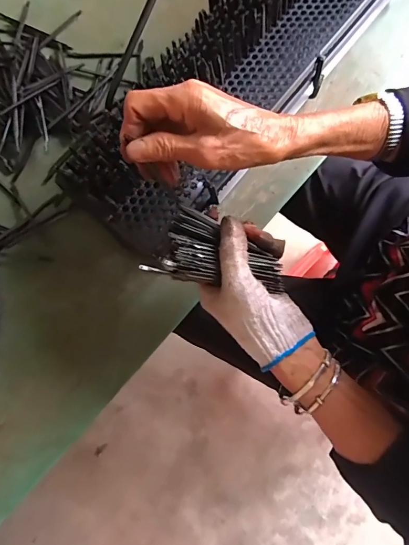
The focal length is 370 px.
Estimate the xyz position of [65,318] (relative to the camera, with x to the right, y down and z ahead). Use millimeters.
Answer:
(-166, 52, 469)

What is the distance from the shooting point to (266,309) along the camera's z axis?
0.317 metres

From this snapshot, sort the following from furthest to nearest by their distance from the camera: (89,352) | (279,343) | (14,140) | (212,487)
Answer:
1. (212,487)
2. (14,140)
3. (89,352)
4. (279,343)

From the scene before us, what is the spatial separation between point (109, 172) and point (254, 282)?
0.613 feet

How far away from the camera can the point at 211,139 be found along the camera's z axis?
274 millimetres

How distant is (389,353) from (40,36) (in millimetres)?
638

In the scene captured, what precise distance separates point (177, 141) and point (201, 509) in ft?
3.217

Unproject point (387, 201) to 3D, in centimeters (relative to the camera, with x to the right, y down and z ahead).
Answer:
(25.9, -10.3, 50.7)

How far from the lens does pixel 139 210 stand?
404mm

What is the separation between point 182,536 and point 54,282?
87.0cm

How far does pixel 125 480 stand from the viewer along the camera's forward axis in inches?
40.28

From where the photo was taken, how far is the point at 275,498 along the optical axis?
99.8cm

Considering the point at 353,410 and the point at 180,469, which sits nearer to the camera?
the point at 353,410

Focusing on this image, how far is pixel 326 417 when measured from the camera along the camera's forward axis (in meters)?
0.331

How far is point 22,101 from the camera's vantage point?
0.499 metres

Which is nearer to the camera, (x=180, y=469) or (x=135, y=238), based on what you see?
(x=135, y=238)

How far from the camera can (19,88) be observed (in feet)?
1.653

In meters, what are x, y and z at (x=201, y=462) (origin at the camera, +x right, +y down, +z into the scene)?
(-0.003, 0.480, 1.011)

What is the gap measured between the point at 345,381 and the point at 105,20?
1.941 feet

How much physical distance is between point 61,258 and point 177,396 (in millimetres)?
660

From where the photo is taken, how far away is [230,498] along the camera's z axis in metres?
0.999

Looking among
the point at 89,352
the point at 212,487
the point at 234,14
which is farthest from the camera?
the point at 212,487

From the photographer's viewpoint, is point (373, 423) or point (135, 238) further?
point (135, 238)
